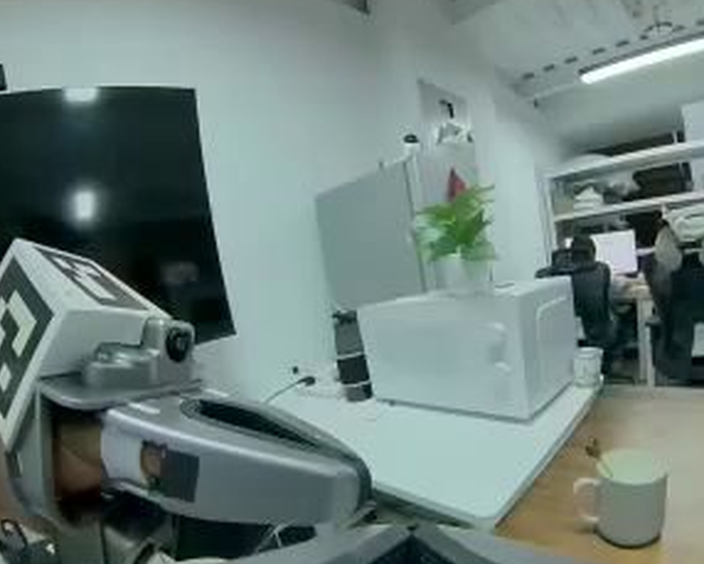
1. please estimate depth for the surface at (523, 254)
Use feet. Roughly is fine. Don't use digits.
Nine feet.
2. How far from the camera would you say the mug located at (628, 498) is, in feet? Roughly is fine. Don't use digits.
One foot.
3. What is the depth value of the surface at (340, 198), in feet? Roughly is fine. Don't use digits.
Five feet.
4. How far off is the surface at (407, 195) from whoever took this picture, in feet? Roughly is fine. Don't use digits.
Four feet.
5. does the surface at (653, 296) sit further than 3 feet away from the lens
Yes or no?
Yes.
